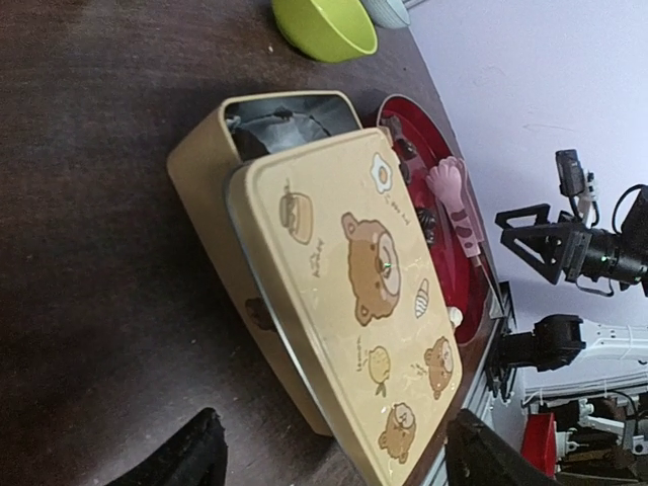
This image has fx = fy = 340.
Let me know the depth of the surface at [511, 257]. Report lengths in cm.
70.4
How far into the scene is the surface at [431, 109], counting from the camera in cm?
55.6
Please compare the surface at [530, 17] and the surface at [240, 99] and say which is nearer to the camera.
surface at [240, 99]
